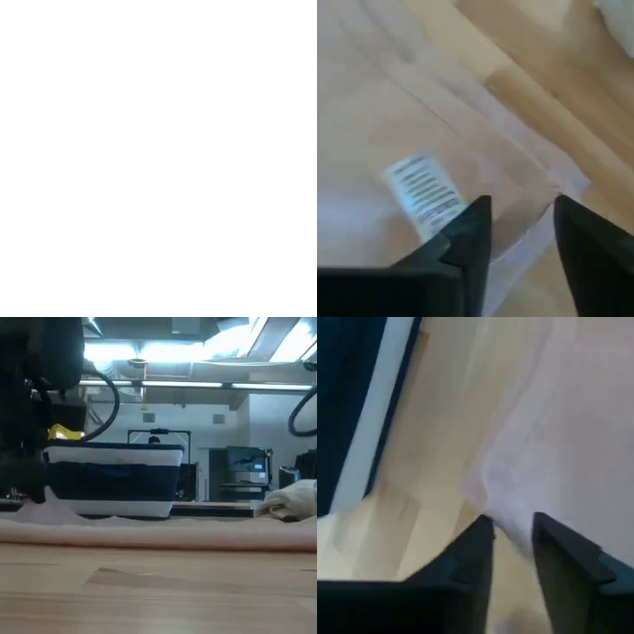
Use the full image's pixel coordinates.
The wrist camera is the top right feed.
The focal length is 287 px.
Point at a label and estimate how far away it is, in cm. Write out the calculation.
Position in the image: (423, 195)
Edge pixels: (403, 207), (449, 179)
Apparent size = √((449 - 403)² + (207 - 179)²) = 54 px
True size ≈ 2.5 cm
Depth = focal length · true size / apparent size = 287 · 2.5 / 54 = 13.3 cm
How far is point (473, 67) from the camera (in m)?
0.165
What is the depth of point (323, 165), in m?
0.127
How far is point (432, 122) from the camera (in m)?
0.147
